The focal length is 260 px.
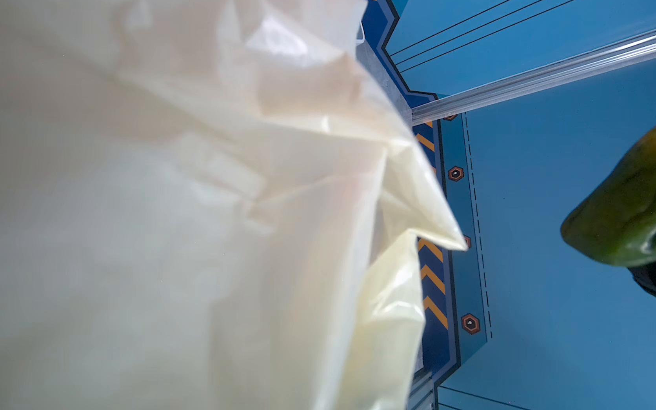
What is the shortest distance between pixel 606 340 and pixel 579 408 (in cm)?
14.3

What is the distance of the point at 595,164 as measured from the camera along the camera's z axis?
641 millimetres

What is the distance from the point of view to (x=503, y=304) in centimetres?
68.6

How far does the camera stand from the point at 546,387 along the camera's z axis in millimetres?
612

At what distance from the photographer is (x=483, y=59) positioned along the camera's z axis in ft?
2.289

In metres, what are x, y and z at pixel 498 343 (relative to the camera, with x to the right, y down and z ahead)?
(0.417, 0.317, 0.675)

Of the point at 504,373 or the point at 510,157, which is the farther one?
the point at 510,157

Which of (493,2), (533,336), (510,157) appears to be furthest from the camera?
(510,157)

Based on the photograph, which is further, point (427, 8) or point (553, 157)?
point (553, 157)

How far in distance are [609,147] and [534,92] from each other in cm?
22.0

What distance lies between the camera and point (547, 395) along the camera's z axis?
1.994 ft

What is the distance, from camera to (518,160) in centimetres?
73.3

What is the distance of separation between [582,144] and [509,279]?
1.192 ft

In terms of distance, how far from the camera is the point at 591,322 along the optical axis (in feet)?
1.943

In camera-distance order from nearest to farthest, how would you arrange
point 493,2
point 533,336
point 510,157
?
1. point 493,2
2. point 533,336
3. point 510,157

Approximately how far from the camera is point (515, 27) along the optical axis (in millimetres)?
605

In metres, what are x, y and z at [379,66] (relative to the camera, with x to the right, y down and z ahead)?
(0.131, -0.335, 0.666)

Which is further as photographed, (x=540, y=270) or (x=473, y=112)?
(x=473, y=112)

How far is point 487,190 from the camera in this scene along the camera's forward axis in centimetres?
75.9

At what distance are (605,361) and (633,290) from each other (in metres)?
0.149

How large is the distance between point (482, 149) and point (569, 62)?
27.7cm

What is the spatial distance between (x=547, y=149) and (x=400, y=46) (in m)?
0.465

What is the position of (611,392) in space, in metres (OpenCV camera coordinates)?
(0.562, 0.346, 0.558)
